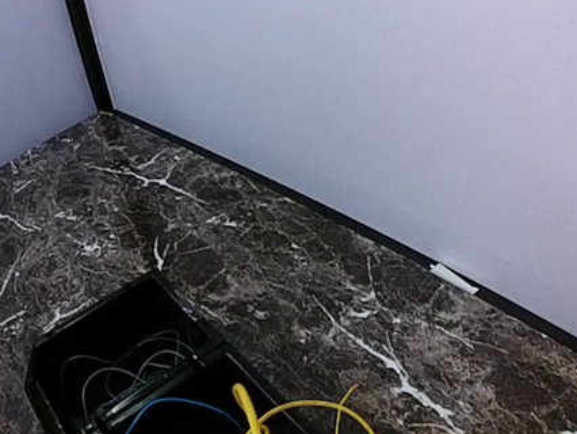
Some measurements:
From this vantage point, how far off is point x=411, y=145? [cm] 49.7 centimeters
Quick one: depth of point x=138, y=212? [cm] 64.0 centimeters
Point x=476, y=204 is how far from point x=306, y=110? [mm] 240 millimeters
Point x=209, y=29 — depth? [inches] 24.5 inches
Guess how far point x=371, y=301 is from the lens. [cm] 49.1 centimeters
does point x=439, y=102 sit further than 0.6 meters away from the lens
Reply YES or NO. NO
